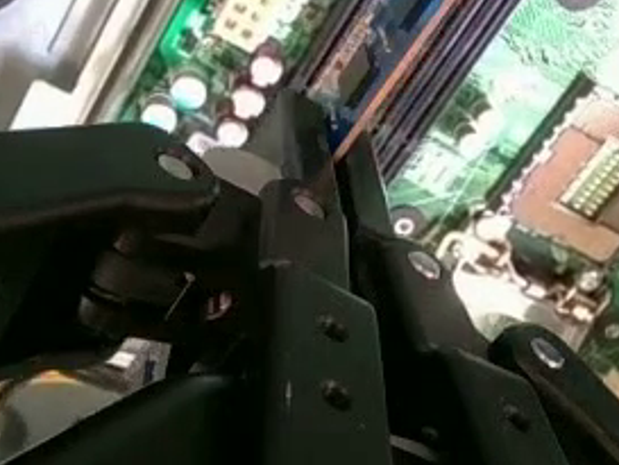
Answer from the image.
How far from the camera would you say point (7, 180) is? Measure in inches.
Roughly 3.6 inches.
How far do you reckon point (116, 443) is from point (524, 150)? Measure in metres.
Roughly 0.178 metres.
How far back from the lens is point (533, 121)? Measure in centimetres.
Looks like 22.9 centimetres.
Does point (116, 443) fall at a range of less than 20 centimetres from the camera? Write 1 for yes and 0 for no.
1
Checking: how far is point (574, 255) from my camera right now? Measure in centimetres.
About 25.0 centimetres from the camera.
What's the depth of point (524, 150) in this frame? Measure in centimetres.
Its depth is about 23.3 centimetres.
